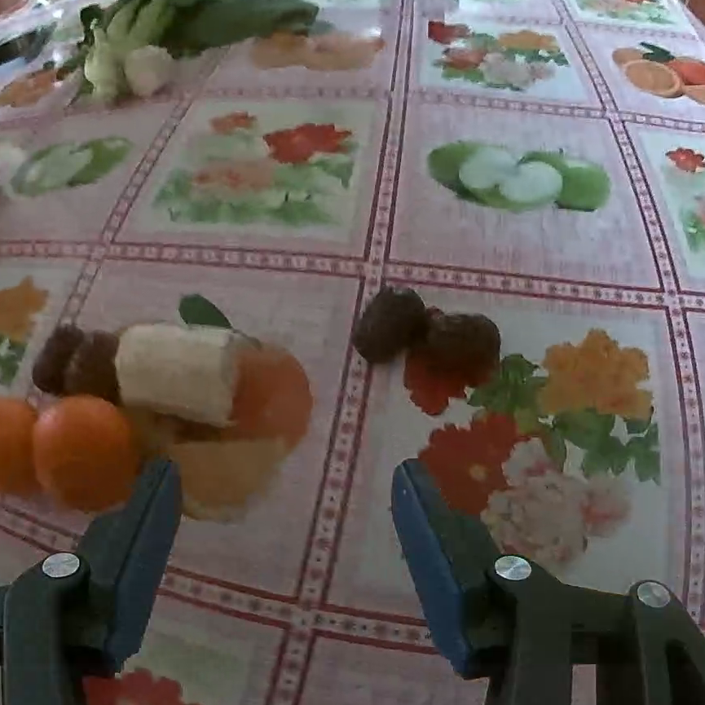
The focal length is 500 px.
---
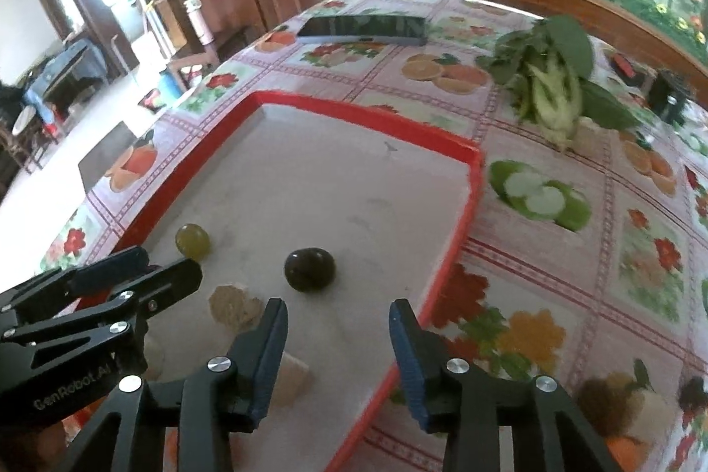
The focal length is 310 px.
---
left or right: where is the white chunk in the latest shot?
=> Left
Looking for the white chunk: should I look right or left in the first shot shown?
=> Left
